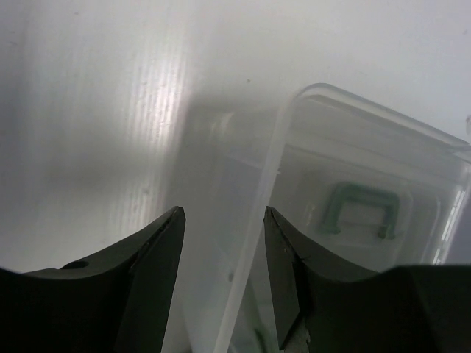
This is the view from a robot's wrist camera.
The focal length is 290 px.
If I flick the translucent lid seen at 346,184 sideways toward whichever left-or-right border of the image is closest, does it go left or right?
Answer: Right.
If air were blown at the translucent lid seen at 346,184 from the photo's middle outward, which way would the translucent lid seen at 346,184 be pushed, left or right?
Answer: Right.
